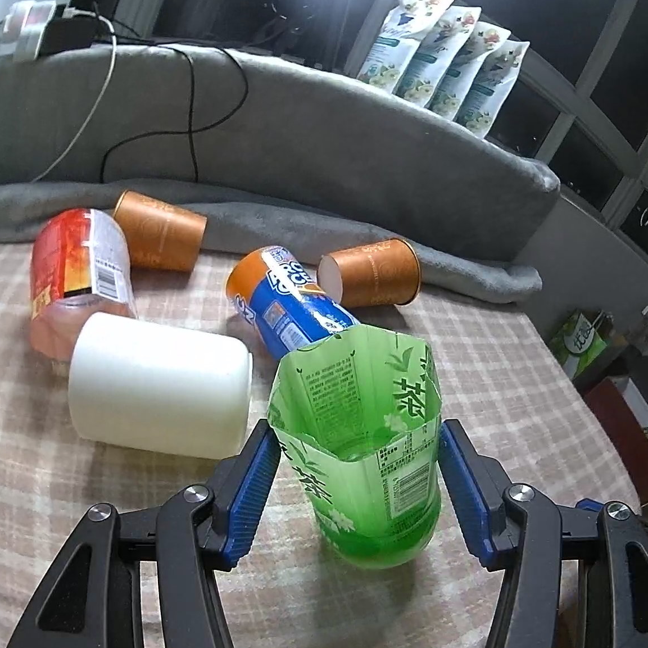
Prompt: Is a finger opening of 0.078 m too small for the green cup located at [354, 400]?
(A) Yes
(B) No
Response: (B) No

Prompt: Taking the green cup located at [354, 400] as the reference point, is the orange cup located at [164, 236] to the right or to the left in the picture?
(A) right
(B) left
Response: (B) left

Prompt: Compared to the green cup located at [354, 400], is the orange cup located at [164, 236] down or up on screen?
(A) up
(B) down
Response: (A) up

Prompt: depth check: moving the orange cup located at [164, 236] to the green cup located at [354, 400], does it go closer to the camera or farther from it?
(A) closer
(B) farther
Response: (A) closer

